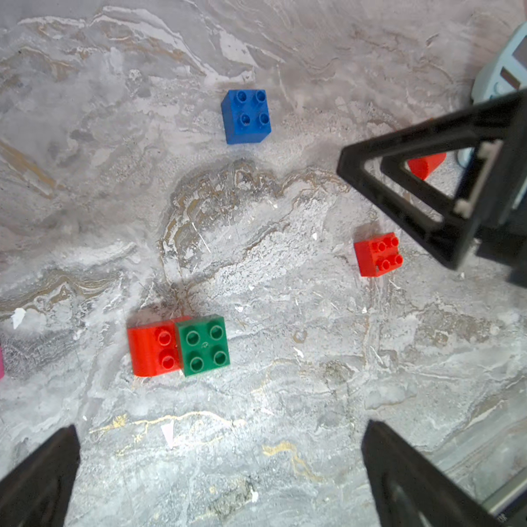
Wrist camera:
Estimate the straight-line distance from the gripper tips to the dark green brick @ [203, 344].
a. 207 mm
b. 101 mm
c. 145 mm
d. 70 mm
b
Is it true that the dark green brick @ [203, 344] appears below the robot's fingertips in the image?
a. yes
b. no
b
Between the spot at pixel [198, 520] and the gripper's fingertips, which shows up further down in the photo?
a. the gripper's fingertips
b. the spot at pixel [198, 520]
b
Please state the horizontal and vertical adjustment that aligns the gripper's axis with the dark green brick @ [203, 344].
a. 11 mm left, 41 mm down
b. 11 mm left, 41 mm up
a
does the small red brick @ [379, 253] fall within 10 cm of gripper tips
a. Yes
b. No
b
